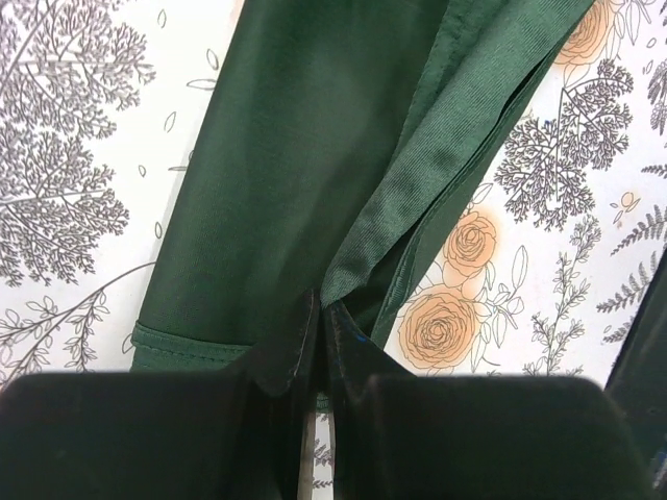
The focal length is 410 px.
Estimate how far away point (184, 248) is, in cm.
14.3
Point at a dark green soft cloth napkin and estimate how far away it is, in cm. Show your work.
Pixel: (360, 119)
Edges: (201, 127), (456, 217)
Size in pixels = sqrt((456 - 201)^2 + (217 - 127)^2) = 270 px
True size ≈ 10.3 cm
Distance = focal length * true size / size in pixels = 410 * 10.3 / 270 = 15.6 cm
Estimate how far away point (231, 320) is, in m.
0.151
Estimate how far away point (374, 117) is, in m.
0.151
